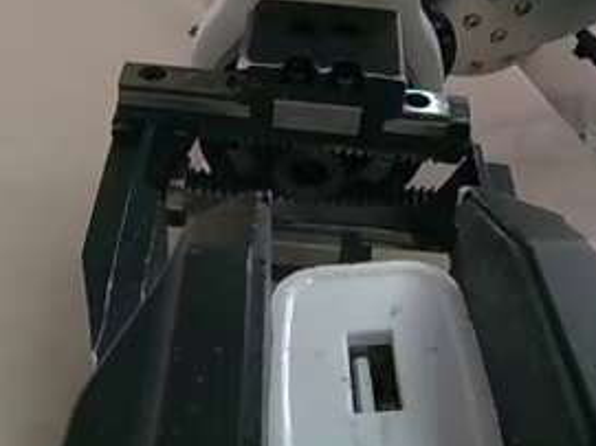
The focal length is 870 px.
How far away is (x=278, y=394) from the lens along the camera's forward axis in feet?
0.27

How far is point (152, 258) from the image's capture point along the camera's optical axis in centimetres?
16.9

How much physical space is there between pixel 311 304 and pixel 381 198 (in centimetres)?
11.5

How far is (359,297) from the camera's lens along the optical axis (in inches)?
3.55

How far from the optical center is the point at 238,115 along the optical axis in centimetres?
18.2

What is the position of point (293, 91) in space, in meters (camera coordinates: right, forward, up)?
(-0.001, 0.179, 0.028)

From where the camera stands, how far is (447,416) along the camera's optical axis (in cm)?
7.9

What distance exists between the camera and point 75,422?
0.07 meters

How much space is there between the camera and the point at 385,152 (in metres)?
0.19

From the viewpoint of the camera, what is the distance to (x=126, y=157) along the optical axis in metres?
0.18

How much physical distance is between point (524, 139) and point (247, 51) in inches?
6.77

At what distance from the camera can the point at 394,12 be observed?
0.18 metres

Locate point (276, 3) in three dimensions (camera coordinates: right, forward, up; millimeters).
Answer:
(-5, 186, 48)

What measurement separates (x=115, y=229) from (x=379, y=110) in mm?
60

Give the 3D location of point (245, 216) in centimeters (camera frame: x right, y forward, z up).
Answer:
(-0.6, 9.5, 0.1)
